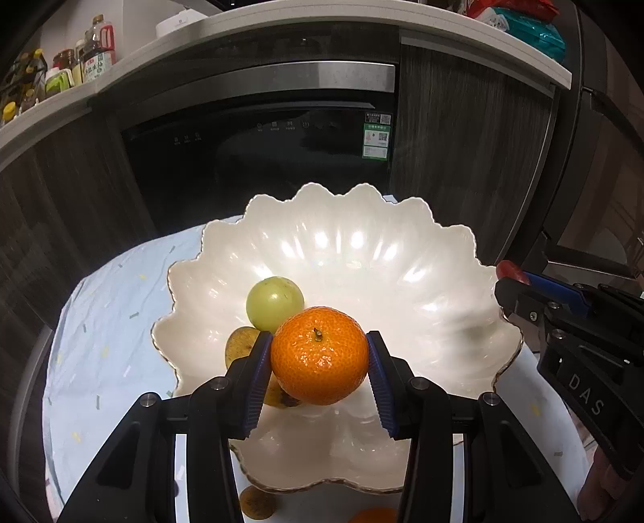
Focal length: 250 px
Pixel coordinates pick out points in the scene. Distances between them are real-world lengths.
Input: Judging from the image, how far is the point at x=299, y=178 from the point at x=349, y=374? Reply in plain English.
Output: About 414 mm, straight-line.
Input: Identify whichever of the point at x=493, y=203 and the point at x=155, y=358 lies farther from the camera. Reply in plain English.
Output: The point at x=493, y=203 is farther.
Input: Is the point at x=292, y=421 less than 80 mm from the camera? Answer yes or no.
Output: No
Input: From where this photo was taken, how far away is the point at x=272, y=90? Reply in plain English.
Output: Looks like 331 mm.
